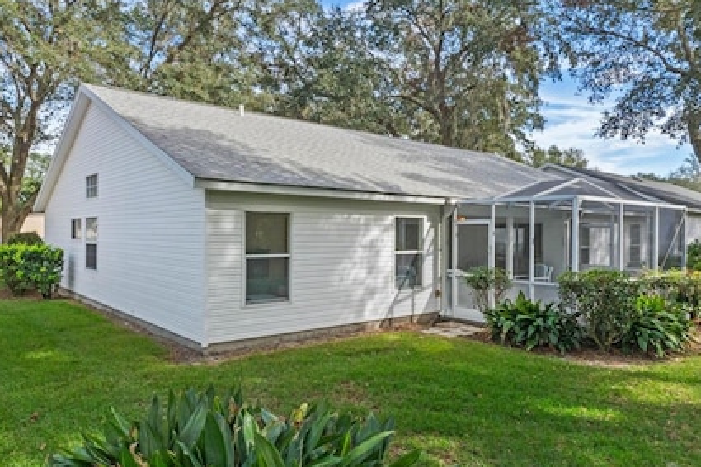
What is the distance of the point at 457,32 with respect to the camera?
2396 cm

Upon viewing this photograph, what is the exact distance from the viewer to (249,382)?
631 centimetres

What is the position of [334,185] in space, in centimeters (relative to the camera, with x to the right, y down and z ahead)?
(-27, -80, 874)

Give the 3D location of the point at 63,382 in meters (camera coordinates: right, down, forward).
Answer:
(-3.49, 1.81, 6.37)

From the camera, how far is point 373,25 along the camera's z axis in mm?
24643

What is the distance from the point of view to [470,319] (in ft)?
34.6

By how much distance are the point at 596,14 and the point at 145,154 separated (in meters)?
15.1

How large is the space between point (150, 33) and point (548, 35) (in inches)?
633

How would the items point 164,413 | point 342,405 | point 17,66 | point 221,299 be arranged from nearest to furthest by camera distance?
point 164,413 → point 342,405 → point 221,299 → point 17,66

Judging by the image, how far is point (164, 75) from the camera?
21.2m

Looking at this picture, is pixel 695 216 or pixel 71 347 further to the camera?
pixel 695 216

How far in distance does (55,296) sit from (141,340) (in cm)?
686

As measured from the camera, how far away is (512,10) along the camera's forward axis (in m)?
21.2

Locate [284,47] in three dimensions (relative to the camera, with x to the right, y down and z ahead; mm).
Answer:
(-3063, -8676, 24417)

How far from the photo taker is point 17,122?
847 inches

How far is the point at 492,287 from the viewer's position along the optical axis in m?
9.95

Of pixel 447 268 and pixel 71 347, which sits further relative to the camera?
pixel 447 268

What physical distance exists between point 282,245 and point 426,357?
2.88 metres

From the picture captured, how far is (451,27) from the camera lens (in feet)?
77.7

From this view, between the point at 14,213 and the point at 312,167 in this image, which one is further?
the point at 14,213

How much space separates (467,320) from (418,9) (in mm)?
17669

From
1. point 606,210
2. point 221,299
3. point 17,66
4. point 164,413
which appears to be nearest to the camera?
point 164,413

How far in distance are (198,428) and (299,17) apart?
24.1 meters
